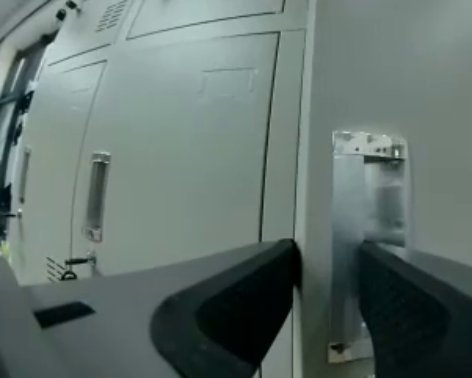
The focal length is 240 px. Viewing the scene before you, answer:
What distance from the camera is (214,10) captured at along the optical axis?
0.261 meters

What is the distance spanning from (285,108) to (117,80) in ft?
0.850

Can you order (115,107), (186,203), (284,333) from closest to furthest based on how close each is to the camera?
(284,333) → (186,203) → (115,107)

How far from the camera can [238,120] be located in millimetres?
232

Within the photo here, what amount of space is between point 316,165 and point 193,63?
0.748 feet

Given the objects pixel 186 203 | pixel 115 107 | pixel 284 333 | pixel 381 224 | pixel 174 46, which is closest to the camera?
pixel 381 224

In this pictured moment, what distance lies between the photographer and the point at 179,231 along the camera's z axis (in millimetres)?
256

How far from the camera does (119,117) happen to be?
311 millimetres

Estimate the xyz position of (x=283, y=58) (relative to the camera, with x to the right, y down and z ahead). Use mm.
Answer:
(41, -130, 214)

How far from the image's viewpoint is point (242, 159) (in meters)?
0.228

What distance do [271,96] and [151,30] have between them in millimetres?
230

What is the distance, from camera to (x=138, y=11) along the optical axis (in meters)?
0.332

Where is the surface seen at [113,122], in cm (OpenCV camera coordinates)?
(-16.5, -7.7, 31.5)

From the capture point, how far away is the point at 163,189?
0.267 metres

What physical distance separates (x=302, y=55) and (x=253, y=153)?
0.109 metres

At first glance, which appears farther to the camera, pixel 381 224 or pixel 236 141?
pixel 236 141

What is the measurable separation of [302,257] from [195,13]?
0.322 m

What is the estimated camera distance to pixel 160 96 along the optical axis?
0.922 ft

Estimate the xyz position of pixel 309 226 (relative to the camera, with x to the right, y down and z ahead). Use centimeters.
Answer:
(3.2, 1.8, 10.6)

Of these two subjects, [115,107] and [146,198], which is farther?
[115,107]

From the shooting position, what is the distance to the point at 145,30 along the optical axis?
31.5 centimetres

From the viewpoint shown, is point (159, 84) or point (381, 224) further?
point (159, 84)

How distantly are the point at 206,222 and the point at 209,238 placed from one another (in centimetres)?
1.6
